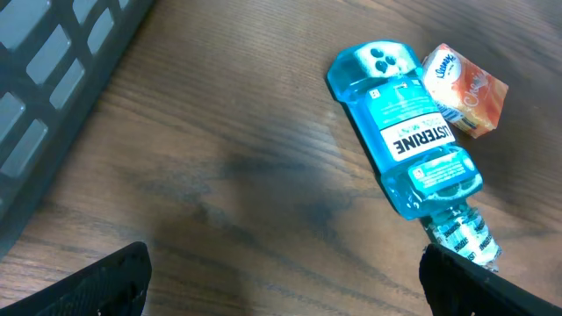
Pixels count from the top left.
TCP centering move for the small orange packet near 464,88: right: 15.2 cm, up: 2.1 cm
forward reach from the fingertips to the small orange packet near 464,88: 16.9 cm
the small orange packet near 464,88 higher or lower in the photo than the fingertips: higher
